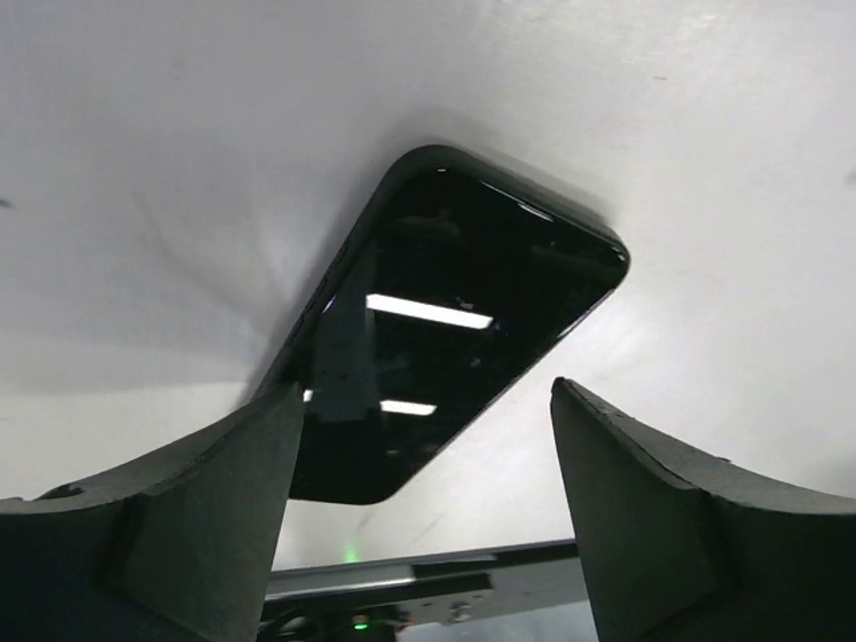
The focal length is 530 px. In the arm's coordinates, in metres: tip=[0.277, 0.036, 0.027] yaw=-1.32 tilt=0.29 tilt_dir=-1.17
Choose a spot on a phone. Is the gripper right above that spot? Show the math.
Phone: pixel (448, 328)
Spot straight below the gripper: (419, 373)
Error right in the picture: about 0.009 m
Error up in the picture: about 0.017 m
Picture right, in the arm's axes = (cos(yaw), sin(yaw)) = (cos(-1.32), sin(-1.32)) = (0.248, -0.969)
Picture up, in the arm's axes = (-sin(yaw), cos(yaw)) = (0.969, 0.248)
Move = error right * picture right + error up * picture up = 0.009 * (0.248, -0.969) + 0.017 * (0.969, 0.248) = (0.019, -0.005) m
Goal = tip + move = (0.277, 0.036) + (0.019, -0.005) = (0.296, 0.031) m
Length of the move = sqrt(0.019^2 + (-0.005)^2) = 0.01965 m
Lined up (within 0.02 m)? 0.01965 < 0.02, so yes
